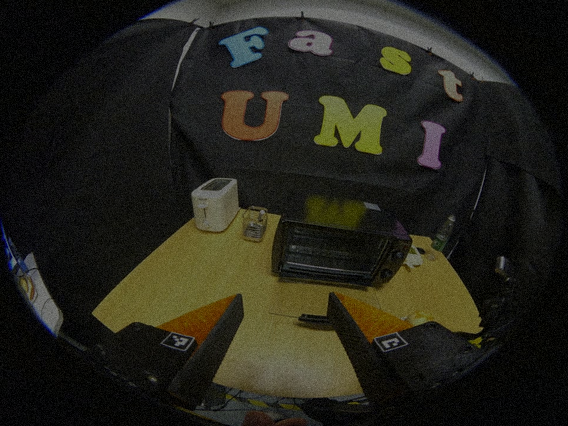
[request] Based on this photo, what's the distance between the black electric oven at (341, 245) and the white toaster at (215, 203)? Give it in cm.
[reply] 43.1 cm.
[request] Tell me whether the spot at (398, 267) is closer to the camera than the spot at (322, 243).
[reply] Yes.
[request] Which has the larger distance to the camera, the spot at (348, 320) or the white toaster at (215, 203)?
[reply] The white toaster at (215, 203).
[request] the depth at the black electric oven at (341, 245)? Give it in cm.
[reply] 54.0 cm.
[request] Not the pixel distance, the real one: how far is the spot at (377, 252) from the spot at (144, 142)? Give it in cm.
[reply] 96.7 cm.
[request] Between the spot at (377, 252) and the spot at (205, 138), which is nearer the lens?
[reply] The spot at (377, 252).
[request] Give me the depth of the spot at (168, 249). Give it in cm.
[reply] 53.5 cm.
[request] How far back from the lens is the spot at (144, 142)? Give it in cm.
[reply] 58.6 cm.
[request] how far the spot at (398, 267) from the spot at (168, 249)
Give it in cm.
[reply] 68.8 cm.
